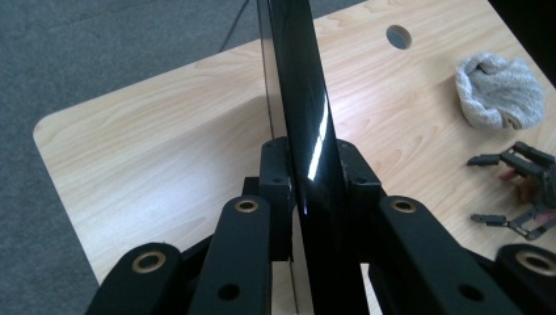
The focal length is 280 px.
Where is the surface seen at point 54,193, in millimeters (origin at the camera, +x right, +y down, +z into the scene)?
(-688, 114, 873)

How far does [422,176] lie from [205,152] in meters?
0.316

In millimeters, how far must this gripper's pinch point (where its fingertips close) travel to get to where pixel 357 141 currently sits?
320

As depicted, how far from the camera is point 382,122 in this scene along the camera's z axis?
16.99 inches

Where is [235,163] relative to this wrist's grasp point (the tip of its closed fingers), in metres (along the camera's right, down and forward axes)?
(-0.064, 0.002, 0.254)

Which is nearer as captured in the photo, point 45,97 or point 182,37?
point 45,97

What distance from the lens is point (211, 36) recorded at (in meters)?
1.145

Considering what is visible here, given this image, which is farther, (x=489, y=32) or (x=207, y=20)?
(x=207, y=20)

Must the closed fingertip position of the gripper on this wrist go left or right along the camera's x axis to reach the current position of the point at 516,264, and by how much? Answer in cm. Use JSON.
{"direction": "right", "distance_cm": 3.8}

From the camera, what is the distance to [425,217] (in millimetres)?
69

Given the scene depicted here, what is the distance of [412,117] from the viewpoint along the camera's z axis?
44.6 centimetres

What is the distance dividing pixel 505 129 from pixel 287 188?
56.1cm

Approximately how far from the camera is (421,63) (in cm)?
48.0

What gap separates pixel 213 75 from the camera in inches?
15.45

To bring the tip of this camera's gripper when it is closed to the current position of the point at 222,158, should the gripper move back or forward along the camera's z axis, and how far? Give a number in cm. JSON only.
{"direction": "forward", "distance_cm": 25.2}

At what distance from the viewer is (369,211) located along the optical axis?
80 mm

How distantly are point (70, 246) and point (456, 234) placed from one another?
99.5 cm

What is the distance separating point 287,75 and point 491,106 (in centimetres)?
47.9

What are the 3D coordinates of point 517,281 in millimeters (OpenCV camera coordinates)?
(47, 24, 55)

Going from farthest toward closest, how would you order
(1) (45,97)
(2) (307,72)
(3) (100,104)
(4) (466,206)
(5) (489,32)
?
(1) (45,97) → (5) (489,32) → (4) (466,206) → (3) (100,104) → (2) (307,72)

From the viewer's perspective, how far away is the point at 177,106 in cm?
37.0

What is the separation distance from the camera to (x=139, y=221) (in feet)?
1.065

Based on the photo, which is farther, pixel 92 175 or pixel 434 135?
pixel 434 135

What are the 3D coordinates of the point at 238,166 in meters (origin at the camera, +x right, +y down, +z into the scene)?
(-0.050, 0.012, 0.366)

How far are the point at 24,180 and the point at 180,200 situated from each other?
843 mm

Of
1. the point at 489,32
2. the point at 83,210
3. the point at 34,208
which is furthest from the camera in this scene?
the point at 34,208

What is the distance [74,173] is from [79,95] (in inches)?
32.17
